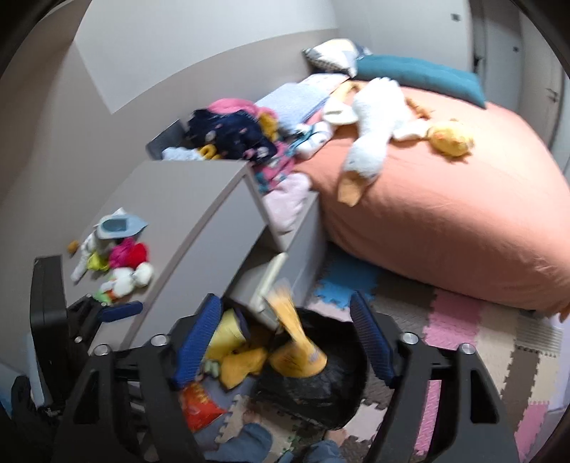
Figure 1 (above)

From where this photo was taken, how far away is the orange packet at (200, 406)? around 69.5 centimeters
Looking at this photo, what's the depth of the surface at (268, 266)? around 63.0 centimeters
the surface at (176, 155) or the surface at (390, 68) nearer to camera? the surface at (176, 155)
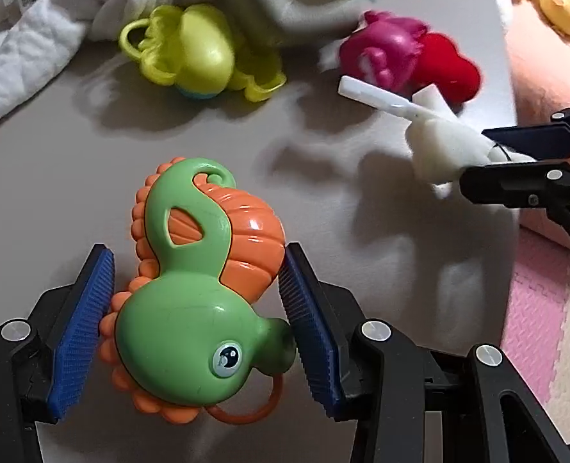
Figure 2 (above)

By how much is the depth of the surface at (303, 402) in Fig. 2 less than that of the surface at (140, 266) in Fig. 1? 13.9 centimeters
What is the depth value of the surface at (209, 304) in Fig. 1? around 10.4 centimeters
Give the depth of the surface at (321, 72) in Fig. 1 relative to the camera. around 137.5 centimeters
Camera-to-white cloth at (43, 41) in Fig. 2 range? around 15.6 centimeters
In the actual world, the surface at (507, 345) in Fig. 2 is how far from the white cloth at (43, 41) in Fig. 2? around 119.4 centimeters
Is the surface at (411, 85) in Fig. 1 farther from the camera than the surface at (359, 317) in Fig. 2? yes
